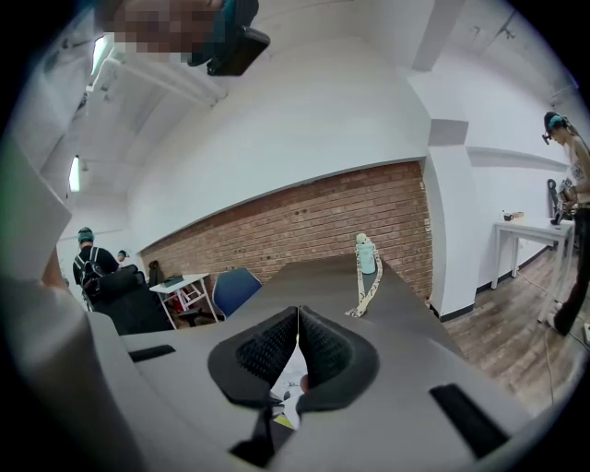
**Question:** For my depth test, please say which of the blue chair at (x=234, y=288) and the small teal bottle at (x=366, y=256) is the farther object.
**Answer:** blue chair

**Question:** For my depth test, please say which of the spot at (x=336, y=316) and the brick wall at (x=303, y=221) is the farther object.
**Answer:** brick wall at (x=303, y=221)

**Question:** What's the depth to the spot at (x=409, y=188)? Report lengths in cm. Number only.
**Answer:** 103.2

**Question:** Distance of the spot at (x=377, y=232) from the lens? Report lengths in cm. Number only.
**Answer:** 117.7

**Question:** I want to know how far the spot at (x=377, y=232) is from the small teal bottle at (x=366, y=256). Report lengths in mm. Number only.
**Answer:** 569

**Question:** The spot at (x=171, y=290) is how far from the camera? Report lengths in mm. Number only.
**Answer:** 1309

